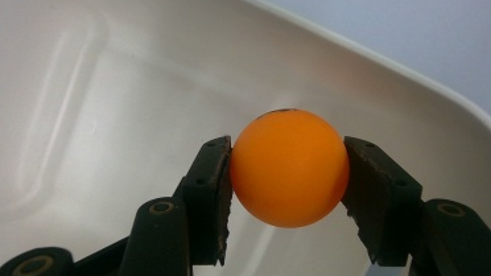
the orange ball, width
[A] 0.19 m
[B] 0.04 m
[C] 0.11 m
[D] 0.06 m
B
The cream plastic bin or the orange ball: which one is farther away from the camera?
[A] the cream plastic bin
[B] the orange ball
A
